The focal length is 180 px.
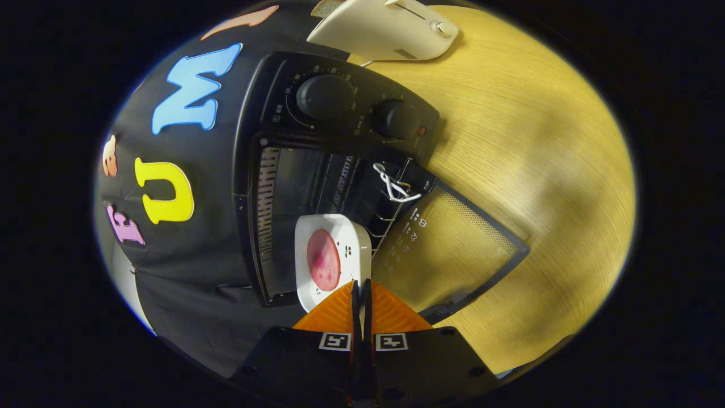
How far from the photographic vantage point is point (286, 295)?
218mm

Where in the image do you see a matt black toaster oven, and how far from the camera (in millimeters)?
[339, 114], 114 millimeters

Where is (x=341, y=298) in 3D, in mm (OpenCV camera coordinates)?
(-18, 73, 112)

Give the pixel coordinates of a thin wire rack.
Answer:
(387, 220)

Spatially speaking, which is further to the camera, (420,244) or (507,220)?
(420,244)

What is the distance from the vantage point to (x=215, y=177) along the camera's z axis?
0.45 m

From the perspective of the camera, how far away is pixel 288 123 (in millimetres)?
102

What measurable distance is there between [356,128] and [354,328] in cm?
15.6

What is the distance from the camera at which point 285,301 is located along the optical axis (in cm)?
21.1

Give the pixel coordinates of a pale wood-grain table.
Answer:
(527, 142)

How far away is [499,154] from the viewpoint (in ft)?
0.44

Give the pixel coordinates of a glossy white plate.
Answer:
(339, 232)

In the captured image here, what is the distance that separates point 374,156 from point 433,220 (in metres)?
0.10

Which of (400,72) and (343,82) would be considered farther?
(400,72)

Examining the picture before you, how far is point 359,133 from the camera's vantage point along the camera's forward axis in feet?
0.44

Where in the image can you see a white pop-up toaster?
(385,28)

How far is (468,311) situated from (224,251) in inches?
34.63

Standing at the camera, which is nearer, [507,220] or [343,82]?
[343,82]

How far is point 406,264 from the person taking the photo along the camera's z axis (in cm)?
22.0

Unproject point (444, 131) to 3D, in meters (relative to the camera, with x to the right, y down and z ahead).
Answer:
(0.092, -0.103, 0.185)

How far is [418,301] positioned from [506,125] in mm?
252

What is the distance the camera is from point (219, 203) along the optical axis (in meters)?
0.50
